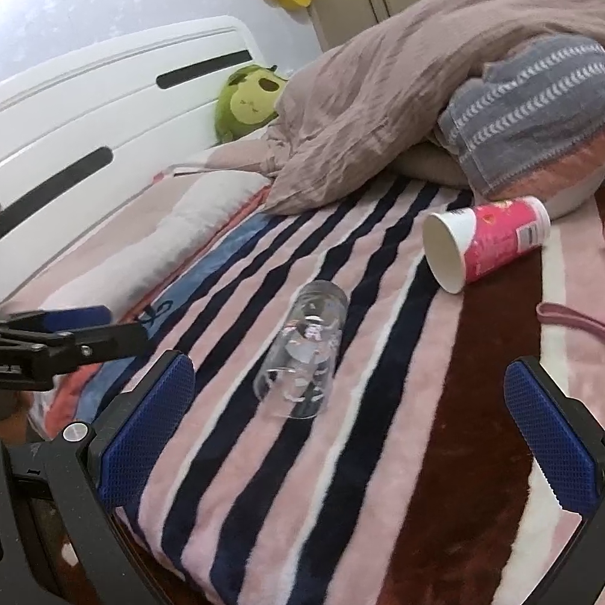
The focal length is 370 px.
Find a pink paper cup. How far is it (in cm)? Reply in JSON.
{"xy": [468, 243], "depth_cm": 32.1}
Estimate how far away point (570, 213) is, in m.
0.398
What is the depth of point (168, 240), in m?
0.605
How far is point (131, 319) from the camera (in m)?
0.509
